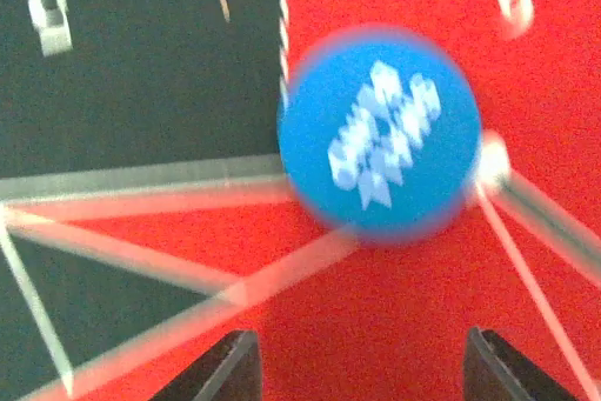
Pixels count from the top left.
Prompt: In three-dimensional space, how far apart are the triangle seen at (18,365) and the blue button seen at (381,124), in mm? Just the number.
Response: 98

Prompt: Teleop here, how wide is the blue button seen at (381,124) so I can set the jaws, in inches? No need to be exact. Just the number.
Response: 2

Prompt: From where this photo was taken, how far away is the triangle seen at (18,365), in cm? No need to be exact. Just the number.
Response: 10

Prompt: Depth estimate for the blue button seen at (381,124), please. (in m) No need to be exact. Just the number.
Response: 0.11

